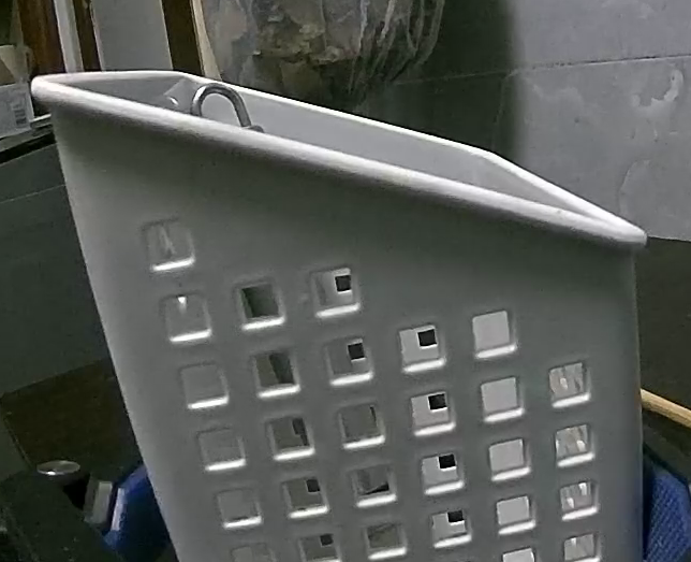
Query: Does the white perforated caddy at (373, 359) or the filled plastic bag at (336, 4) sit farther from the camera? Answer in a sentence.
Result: I'd go with the filled plastic bag.
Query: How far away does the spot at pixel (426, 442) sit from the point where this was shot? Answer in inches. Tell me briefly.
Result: Somewhere near 4.5 inches.
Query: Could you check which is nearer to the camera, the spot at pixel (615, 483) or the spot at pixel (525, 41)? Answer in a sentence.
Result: That would be the spot at pixel (615, 483).
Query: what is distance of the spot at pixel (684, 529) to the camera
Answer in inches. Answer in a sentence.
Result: I'd estimate 4.3 inches.
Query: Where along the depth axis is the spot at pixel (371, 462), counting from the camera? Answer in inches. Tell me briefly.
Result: Roughly 4.5 inches.
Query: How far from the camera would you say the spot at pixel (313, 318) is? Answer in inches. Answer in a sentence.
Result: That's 4.3 inches.
